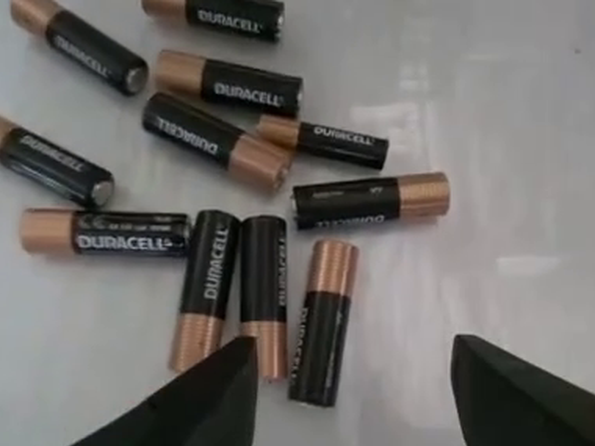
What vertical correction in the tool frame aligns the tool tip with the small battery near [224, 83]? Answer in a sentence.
The TCP, moving up or down in the end effector's frame to center on the small battery near [224, 83], needs to go 5.7 cm up.

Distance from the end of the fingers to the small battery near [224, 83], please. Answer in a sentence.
The small battery near [224, 83] sits 10.5 cm from the gripper's fingertips.

